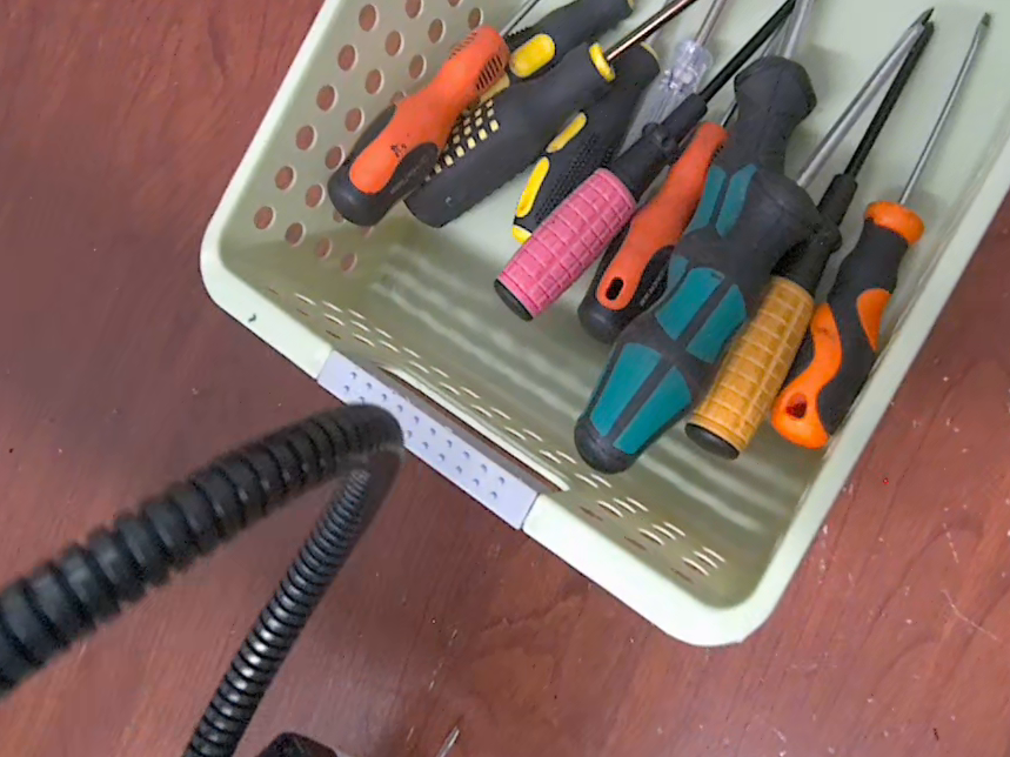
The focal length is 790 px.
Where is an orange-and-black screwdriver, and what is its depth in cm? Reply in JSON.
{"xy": [833, 366], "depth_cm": 24.9}
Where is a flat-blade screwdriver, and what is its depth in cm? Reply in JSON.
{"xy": [731, 415], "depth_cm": 24.2}
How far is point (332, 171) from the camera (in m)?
0.297
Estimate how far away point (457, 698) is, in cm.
29.9
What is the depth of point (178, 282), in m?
0.374
